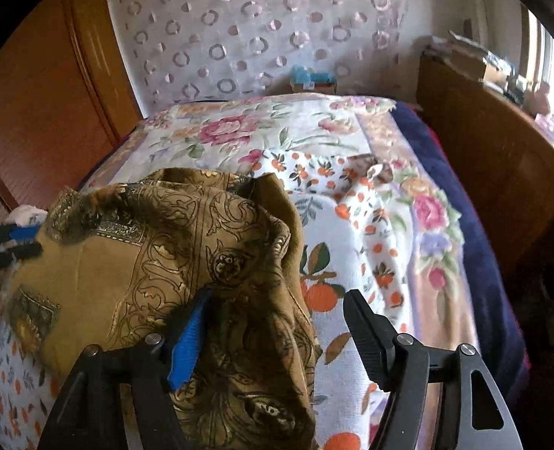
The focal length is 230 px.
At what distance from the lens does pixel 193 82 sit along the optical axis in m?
1.672

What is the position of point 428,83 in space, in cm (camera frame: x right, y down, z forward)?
(111.8, -107.5, 127.2)

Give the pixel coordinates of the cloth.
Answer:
[190, 248]

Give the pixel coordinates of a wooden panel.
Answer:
[43, 101]

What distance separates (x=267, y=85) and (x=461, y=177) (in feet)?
5.192

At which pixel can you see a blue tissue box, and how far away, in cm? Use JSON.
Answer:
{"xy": [313, 80], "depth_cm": 160.7}

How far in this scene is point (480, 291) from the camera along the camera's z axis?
380 millimetres

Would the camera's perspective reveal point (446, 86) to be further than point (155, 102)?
No

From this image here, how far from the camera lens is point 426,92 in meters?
1.340

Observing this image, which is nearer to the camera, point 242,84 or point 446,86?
point 446,86

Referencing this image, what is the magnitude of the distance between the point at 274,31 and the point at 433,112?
130.2 cm

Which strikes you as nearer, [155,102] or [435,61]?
[435,61]

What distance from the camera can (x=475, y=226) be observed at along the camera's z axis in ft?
1.681

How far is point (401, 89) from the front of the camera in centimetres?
156.8

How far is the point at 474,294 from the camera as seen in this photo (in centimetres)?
38.2

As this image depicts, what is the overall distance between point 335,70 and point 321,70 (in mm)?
114

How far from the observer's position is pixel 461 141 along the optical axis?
1.064m

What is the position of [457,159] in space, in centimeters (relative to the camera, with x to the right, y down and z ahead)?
(111.4, -42.0, 112.9)

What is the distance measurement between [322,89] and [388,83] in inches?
22.50

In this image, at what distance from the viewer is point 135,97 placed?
1.676 meters
